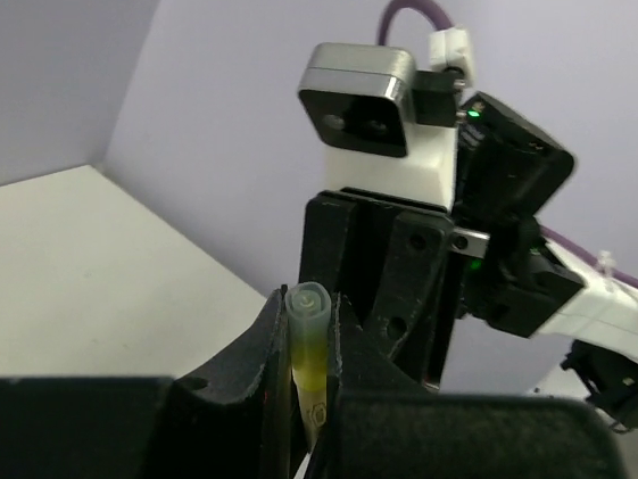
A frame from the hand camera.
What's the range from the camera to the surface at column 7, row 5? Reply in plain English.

The camera is 53.9 cm from the surface at column 7, row 5.

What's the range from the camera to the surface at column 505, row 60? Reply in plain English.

The camera is 61.9 cm from the surface at column 505, row 60.

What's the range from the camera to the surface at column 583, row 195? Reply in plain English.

The camera is 64.4 cm from the surface at column 583, row 195.

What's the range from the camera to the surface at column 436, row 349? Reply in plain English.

The camera is 20.4 cm from the surface at column 436, row 349.

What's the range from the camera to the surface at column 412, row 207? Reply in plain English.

The camera is 18.3 cm from the surface at column 412, row 207.

